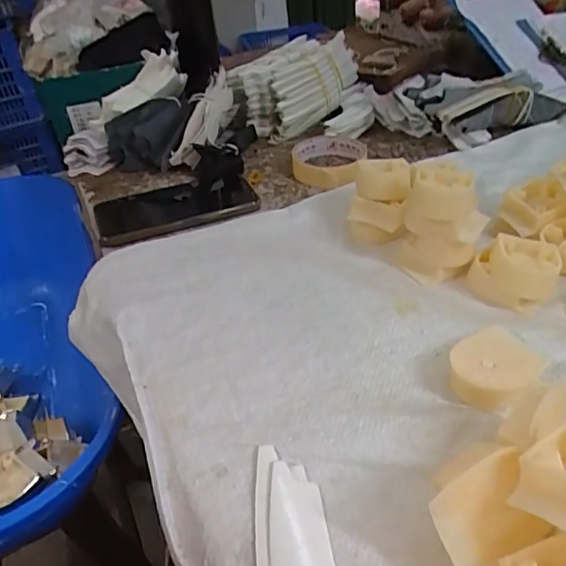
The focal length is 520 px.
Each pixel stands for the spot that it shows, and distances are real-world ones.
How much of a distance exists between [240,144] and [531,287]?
16.00 inches

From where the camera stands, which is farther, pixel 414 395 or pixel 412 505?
pixel 414 395

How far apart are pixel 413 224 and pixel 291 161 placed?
0.793 ft

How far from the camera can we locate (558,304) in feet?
1.338

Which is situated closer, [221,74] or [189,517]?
[189,517]

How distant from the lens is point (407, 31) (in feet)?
3.212

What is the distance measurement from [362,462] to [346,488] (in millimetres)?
19

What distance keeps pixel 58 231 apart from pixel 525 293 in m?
0.644

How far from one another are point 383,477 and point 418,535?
0.124 ft

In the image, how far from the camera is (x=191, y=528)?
11.68 inches

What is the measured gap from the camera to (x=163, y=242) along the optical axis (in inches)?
19.53

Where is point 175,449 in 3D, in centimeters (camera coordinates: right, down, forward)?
(-6.8, 10.5, 32.9)

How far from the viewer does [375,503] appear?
29.2cm

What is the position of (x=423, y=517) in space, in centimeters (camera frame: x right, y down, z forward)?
(7.5, 12.6, 27.9)

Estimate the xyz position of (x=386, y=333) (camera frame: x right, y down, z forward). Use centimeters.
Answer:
(7.8, 3.8, 39.1)

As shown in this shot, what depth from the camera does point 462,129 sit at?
2.042 feet

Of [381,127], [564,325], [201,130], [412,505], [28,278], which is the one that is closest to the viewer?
[412,505]

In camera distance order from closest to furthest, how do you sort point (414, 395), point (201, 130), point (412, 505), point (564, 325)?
point (412, 505)
point (414, 395)
point (564, 325)
point (201, 130)

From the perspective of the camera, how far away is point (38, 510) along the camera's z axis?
404 mm

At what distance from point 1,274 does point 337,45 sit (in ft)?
2.075

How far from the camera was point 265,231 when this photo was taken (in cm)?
51.8

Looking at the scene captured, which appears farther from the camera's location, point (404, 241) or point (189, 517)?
point (404, 241)

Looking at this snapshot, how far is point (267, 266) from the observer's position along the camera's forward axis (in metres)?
0.472
